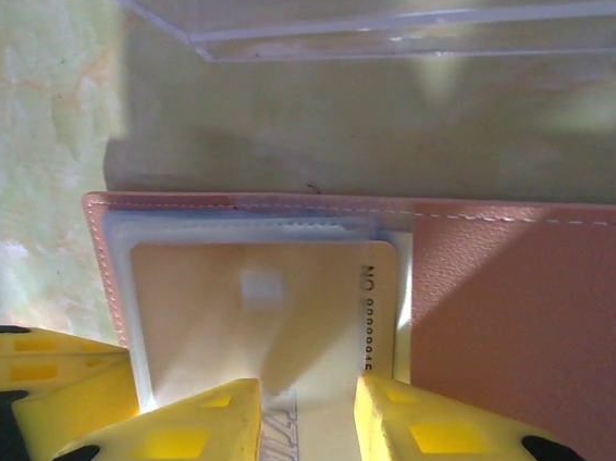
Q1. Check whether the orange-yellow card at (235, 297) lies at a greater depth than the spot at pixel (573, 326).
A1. Yes

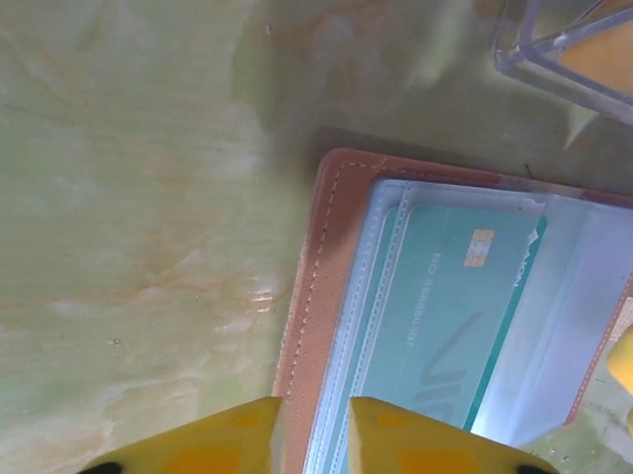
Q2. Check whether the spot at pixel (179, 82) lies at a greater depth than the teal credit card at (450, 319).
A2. No

